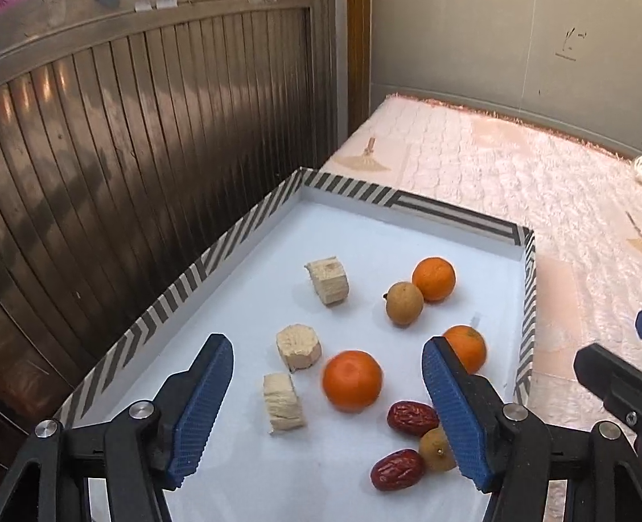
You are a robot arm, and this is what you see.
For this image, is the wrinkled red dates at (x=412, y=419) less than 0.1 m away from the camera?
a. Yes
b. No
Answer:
b
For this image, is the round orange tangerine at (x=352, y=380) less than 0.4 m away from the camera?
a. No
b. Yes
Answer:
b
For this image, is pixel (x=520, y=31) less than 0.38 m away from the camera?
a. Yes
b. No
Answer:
b
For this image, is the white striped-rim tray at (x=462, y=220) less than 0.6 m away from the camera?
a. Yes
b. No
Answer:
a
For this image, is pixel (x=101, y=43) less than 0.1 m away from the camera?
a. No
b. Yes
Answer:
a
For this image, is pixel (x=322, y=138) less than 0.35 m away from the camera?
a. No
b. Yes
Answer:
a
